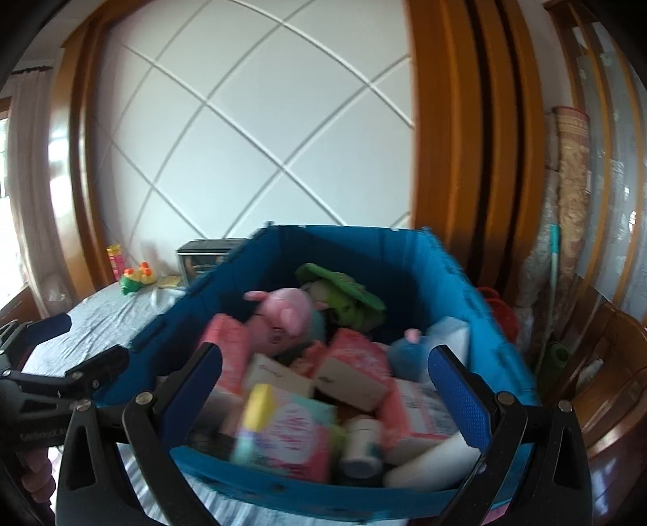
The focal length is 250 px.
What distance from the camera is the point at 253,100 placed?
0.69 m

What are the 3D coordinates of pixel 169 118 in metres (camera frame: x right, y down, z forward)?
(-0.620, -0.624, 0.715)

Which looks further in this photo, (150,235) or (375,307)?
(150,235)

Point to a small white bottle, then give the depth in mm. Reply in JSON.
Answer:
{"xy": [362, 445], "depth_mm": 181}

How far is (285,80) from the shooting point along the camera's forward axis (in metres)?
0.65

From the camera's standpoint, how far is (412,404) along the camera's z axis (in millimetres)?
231

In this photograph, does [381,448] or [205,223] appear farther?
[205,223]

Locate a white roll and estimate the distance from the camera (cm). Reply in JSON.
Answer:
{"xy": [433, 461], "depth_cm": 15.1}

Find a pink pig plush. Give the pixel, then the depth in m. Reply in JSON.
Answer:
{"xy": [283, 320], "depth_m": 0.313}

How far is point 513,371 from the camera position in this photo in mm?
165

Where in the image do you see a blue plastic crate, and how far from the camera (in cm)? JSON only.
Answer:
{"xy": [404, 259], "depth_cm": 59.9}

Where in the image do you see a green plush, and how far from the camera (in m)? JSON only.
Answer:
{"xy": [344, 291], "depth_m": 0.487}

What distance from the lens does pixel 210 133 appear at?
0.74 meters

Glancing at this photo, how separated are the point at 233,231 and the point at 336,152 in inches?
18.93

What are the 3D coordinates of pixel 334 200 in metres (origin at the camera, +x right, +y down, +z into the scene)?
(0.040, -0.251, 0.829)

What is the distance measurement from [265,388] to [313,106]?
0.82m

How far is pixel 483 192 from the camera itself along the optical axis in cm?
63.7

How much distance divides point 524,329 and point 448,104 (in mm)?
916

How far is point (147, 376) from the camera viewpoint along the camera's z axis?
0.668ft

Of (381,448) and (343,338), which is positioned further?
(343,338)

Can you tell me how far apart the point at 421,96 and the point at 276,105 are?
0.47 m

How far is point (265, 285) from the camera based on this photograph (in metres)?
0.54
